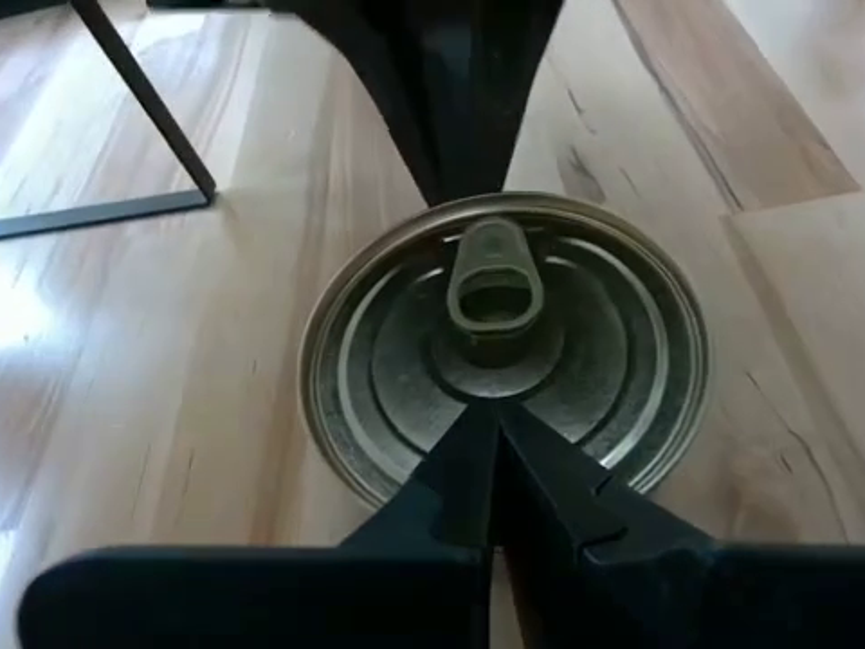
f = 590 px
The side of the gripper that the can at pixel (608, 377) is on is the right.
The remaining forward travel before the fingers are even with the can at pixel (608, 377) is 12 mm.
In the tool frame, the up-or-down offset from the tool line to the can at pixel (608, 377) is 6 mm up.
